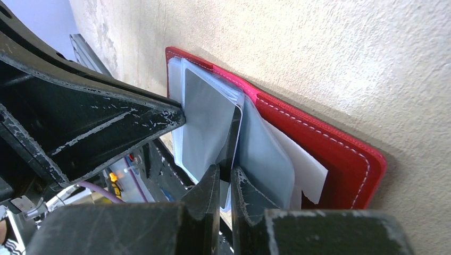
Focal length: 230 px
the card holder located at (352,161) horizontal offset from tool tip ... 47 millimeters right
